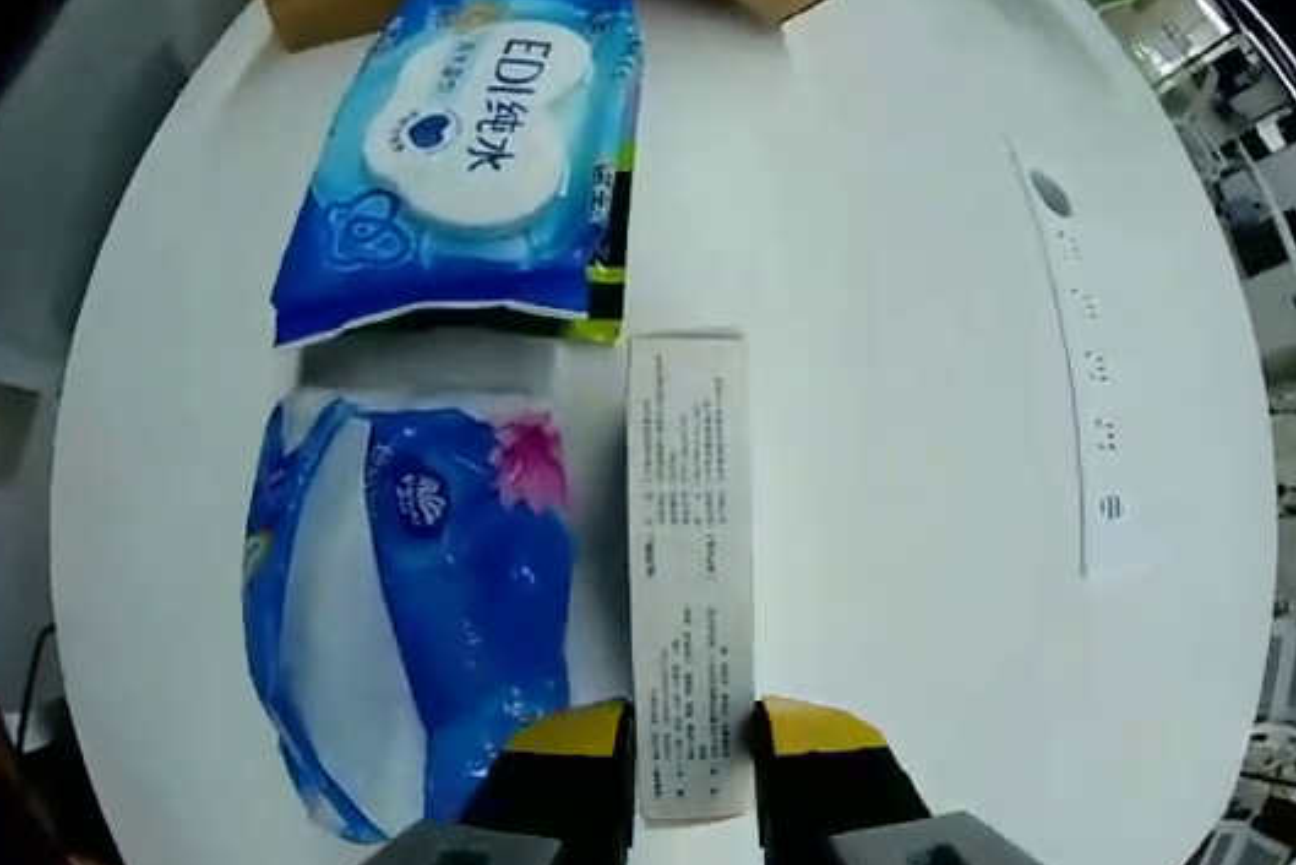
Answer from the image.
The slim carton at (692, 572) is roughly 3 centimeters across.
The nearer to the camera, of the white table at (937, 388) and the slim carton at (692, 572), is the slim carton.
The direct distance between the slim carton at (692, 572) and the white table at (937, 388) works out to 15 centimeters.
